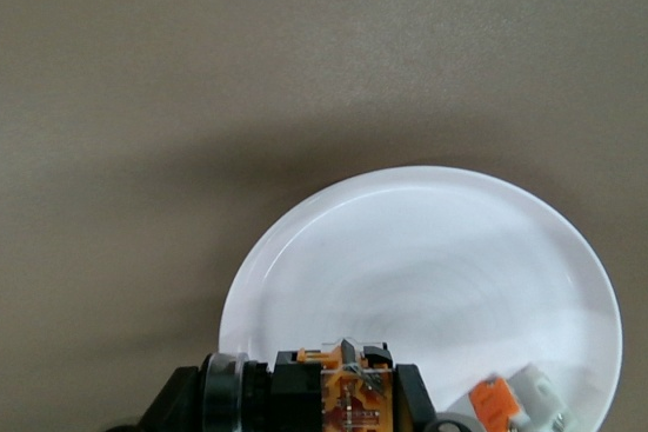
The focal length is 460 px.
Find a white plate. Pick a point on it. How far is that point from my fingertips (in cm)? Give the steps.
Where the fingertips would meet: pixel (296, 383), depth ≈ 16.4 cm
White plate: pixel (442, 263), depth ≈ 21.5 cm
Forward = object depth - fingertip depth = 21.5 - 16.4 = 5.1 cm
Right of the fingertips ≈ 6.6 cm
Down from the fingertips ≈ -3.8 cm
Straight-line distance = √(forward² + right² + down²) = √(5.1² + 6.6² + (-3.8)²) = 9.2 cm
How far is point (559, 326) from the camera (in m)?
0.217
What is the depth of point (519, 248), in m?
0.210
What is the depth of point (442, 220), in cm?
20.9
